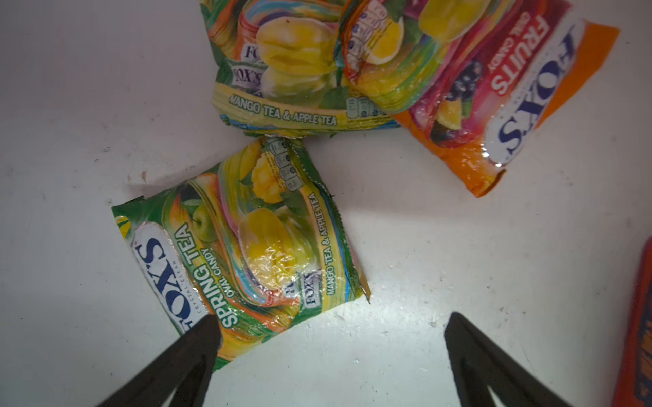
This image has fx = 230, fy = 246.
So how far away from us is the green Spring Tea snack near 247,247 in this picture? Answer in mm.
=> 147
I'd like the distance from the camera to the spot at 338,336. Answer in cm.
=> 18.5
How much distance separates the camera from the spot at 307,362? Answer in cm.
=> 18.8
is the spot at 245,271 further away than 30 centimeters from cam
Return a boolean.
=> False
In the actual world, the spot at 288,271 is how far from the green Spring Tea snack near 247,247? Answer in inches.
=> 1.2
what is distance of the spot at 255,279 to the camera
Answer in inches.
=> 6.0
